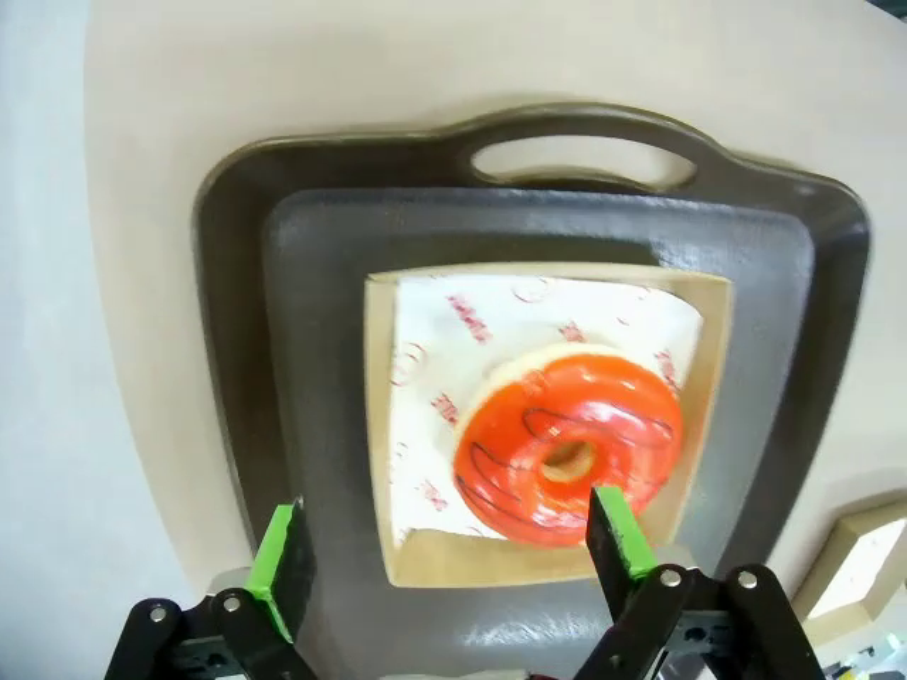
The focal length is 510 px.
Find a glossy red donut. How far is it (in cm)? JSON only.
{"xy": [587, 421], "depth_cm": 18.4}
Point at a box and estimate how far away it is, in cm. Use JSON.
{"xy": [432, 558], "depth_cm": 22.7}
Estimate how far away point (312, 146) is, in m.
0.162
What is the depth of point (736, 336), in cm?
21.6
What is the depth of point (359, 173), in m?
0.178
